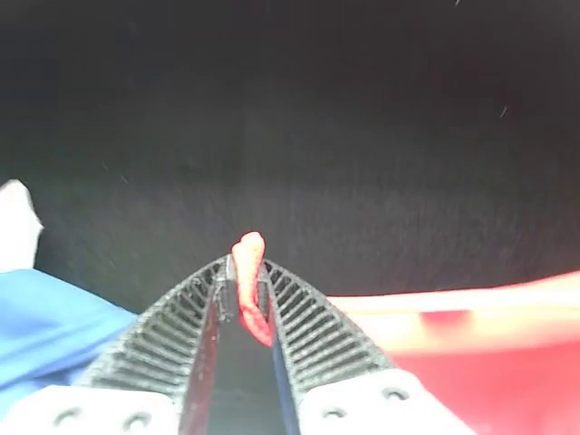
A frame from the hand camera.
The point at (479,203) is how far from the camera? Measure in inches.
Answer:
~11 inches
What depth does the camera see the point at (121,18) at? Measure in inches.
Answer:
~13 inches
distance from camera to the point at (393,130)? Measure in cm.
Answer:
~29 centimetres
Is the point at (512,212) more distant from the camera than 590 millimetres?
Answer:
no
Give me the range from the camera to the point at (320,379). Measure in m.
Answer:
~0.08 metres
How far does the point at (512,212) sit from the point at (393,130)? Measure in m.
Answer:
~0.09 metres
